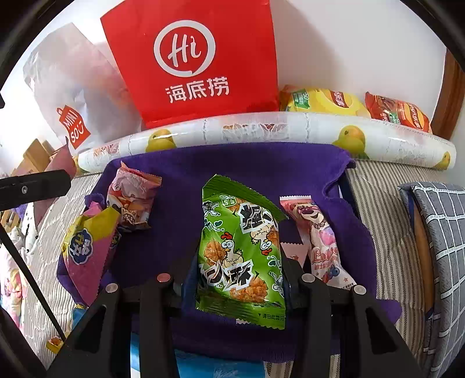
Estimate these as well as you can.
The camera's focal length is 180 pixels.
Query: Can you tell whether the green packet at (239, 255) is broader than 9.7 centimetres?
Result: no
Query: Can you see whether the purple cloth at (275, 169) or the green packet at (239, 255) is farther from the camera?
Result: the purple cloth
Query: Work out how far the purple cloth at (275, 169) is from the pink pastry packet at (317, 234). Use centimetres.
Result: It's about 9.2 centimetres.
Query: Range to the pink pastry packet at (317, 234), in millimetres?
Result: Somewhere near 136 millimetres.
